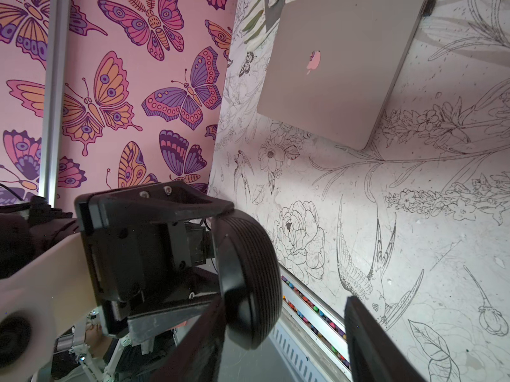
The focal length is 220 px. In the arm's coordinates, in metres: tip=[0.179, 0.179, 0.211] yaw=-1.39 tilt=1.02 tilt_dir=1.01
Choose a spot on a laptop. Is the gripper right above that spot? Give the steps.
Laptop: pixel (342, 41)
Spot straight below the gripper: (438, 261)
Error right in the image ≈ -0.095 m
Error up in the image ≈ 0.292 m
Image right, in the arm's axes = (cos(yaw), sin(yaw)) = (cos(-1.39), sin(-1.39)) = (0.180, -0.984)
Image up, in the arm's axes = (-sin(yaw), cos(yaw)) = (0.984, 0.180)
Move = error right · image right + error up · image up = -0.095 · (0.180, -0.984) + 0.292 · (0.984, 0.180) = (0.270, 0.146) m
Target = tip + move = (0.179, 0.179) + (0.270, 0.146) = (0.449, 0.325) m
Length of the move = √(0.270² + 0.146²) = 0.307 m
Lined up (within 0.02 m)? 0.307 ≥ 0.02, so no
